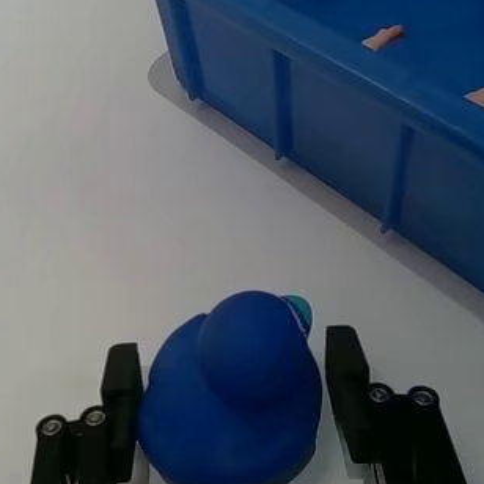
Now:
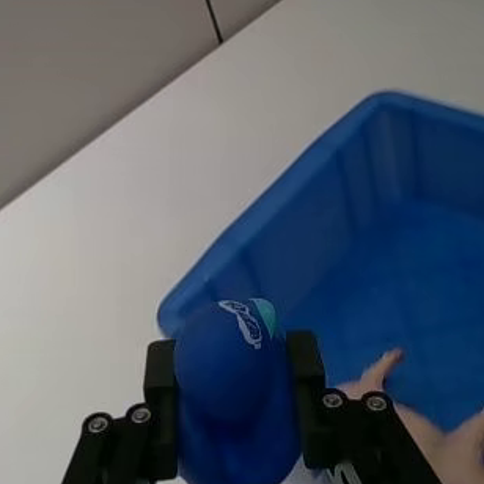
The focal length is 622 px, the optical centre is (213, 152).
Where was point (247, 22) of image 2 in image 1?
out of view
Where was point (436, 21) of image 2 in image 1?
out of view
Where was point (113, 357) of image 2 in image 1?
[48, 38]
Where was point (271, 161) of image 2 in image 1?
out of view
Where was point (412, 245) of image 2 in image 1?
out of view
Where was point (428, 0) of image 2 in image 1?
out of view
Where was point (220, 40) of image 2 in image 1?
out of view
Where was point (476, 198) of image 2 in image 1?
out of view
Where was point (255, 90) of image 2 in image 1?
out of view
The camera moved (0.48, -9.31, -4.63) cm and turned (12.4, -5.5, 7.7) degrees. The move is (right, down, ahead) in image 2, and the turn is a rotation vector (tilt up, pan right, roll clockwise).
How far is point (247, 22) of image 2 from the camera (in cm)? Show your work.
In image 1: out of view, so can't triangulate
Depth by eye ~ 59.1 cm
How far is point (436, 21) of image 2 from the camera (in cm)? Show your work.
In image 1: out of view, so can't triangulate
Depth by eye ~ 50.0 cm
